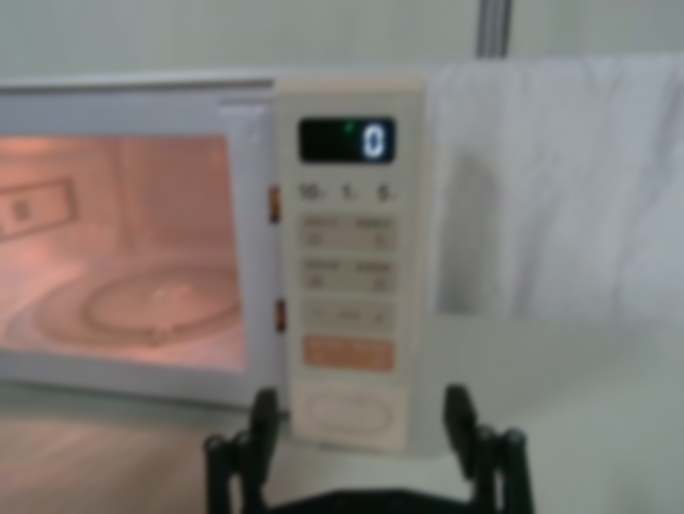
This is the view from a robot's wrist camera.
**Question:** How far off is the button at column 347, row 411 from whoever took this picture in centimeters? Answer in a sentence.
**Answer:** It's 28.3 centimeters away.

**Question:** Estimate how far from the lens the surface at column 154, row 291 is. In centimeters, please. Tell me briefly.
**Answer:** Looks like 45.9 centimeters.

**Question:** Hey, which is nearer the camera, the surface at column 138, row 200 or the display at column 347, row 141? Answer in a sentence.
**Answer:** The display at column 347, row 141 is in front.

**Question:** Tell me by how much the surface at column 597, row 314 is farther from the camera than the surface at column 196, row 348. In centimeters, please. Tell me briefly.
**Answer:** About 21.2 centimeters further away.

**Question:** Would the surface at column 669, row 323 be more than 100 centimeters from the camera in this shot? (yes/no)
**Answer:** No

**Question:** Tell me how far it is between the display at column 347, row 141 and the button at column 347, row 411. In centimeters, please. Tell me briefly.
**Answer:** About 17.5 centimeters, straight-line.

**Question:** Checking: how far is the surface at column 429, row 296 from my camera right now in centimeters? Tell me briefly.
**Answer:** 60.5 centimeters from the camera.

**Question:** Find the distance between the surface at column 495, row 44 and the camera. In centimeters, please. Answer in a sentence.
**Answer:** I'd say 64.2 centimeters.

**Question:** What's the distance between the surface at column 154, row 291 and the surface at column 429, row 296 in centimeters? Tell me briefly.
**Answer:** roughly 36.1 centimeters

